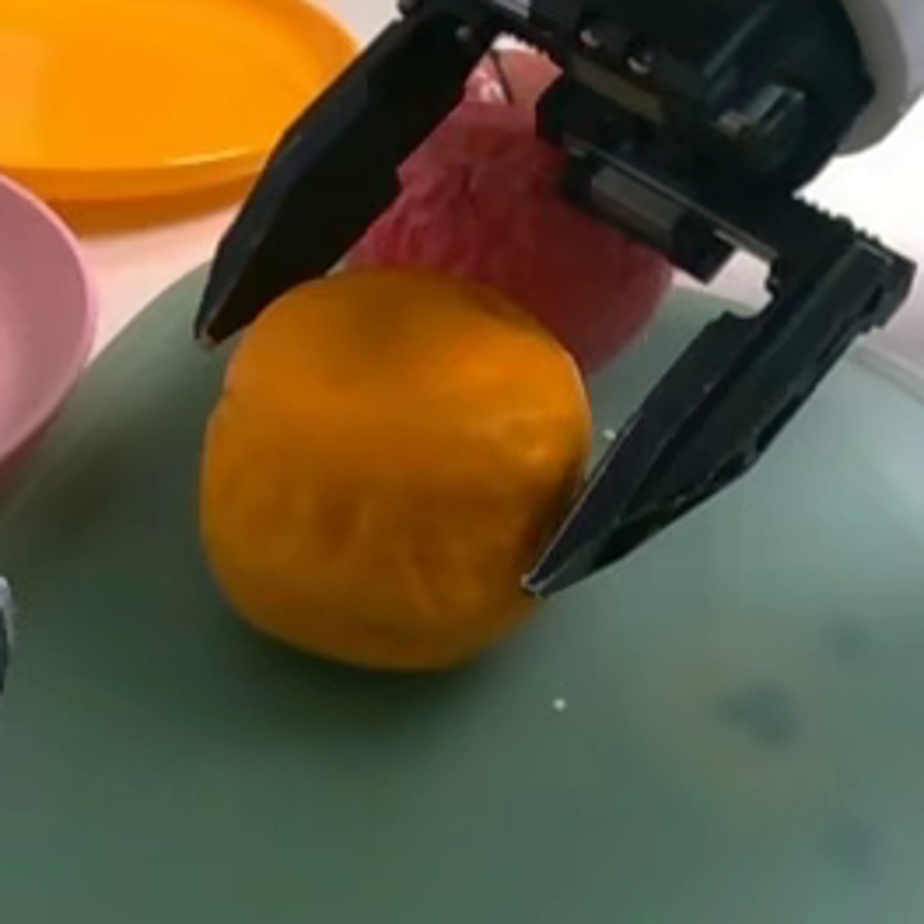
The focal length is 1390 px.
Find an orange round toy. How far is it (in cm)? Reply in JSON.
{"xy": [404, 425], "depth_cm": 21.2}
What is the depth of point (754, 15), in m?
0.208
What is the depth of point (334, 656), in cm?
22.8
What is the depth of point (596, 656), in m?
0.254
